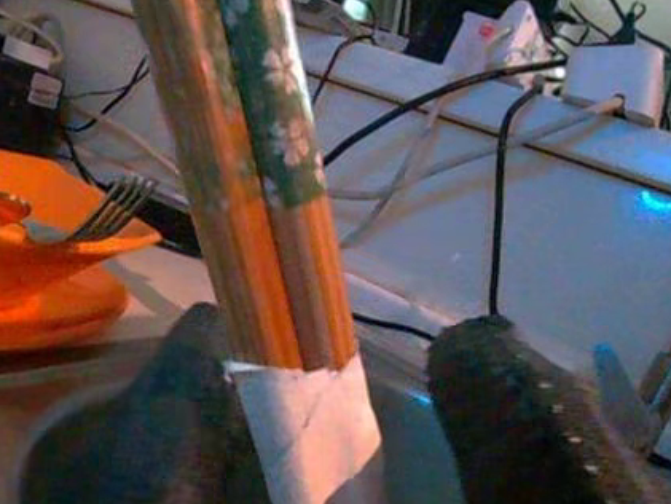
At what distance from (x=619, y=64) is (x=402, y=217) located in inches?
7.94

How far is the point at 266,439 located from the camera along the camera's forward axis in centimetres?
8.0

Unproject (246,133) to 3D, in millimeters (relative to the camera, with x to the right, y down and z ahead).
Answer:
(-10, -13, 73)

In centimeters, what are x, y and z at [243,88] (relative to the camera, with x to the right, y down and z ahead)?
(-1.0, -1.8, 7.1)

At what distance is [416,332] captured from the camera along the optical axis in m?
0.562

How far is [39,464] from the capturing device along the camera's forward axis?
0.230 metres

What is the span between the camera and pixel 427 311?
0.562 meters

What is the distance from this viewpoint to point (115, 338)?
35.2 cm

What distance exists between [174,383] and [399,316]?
1.634 feet

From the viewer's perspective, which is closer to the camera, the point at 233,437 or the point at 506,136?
the point at 233,437

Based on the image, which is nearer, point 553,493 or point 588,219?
point 553,493

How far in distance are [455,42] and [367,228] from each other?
7.59 inches

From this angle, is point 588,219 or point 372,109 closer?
point 588,219

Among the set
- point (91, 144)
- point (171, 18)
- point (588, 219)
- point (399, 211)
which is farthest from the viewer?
point (91, 144)

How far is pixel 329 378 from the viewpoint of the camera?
0.080 metres

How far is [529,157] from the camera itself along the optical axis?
52.7 cm

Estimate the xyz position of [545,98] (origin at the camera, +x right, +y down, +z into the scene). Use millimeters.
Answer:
(161, -117, 508)

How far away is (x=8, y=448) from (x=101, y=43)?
0.623 meters

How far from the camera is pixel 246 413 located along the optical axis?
0.081 metres

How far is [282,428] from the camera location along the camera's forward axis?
3.12 inches

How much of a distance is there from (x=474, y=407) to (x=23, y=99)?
720mm

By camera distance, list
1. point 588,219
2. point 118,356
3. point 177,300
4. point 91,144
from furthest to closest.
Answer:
point 91,144 > point 588,219 > point 177,300 > point 118,356

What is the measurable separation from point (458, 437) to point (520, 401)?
0.018 meters
